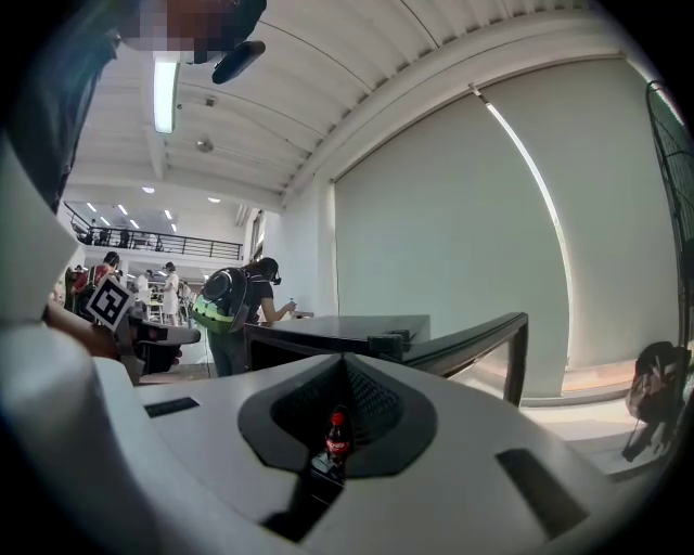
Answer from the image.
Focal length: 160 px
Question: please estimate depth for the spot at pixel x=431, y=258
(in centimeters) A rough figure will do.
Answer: around 103 centimeters

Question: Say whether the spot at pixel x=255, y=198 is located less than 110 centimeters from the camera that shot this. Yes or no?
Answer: no

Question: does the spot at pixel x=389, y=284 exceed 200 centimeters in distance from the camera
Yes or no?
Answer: no

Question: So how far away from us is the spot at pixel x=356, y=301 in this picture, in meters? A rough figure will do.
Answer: around 1.54 meters

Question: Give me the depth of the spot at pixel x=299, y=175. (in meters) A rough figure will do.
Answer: around 2.10 meters

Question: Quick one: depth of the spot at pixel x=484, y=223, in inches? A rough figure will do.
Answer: around 31 inches

